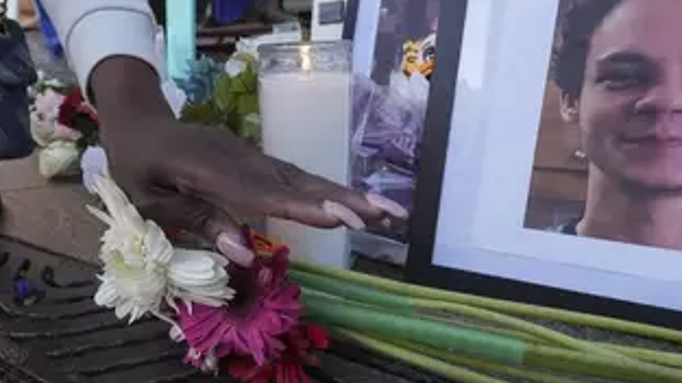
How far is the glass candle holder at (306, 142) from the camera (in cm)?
59.0
